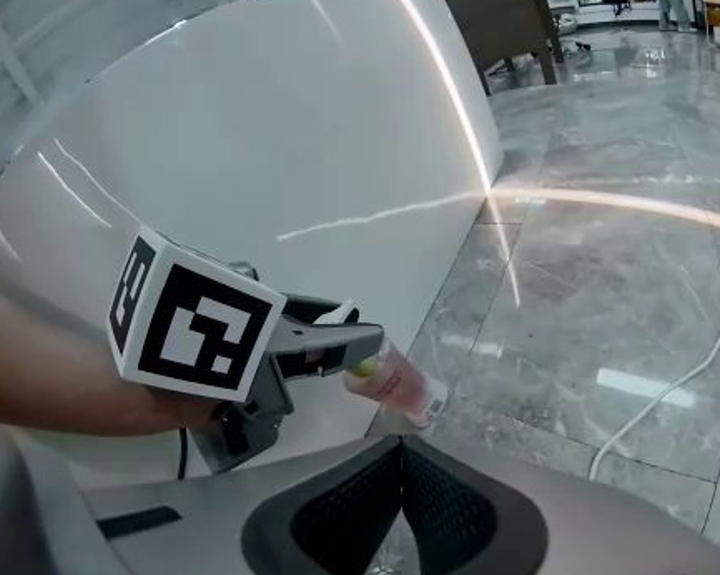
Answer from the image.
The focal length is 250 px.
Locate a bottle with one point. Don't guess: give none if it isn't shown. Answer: (396, 384)
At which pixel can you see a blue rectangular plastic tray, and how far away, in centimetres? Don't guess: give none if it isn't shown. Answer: none
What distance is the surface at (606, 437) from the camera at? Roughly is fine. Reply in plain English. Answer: It's roughly 18cm from the lens.
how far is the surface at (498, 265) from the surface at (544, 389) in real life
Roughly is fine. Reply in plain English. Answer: Just about 26cm.
